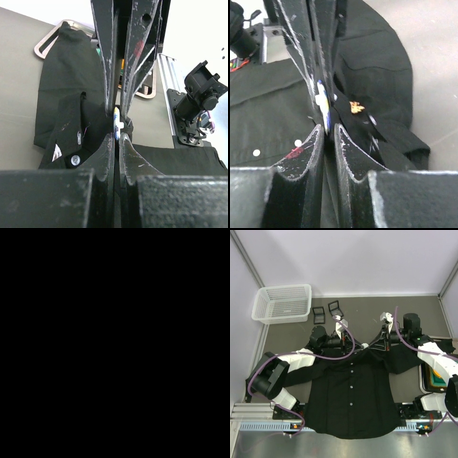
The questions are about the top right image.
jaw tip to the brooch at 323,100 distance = 2.3 cm
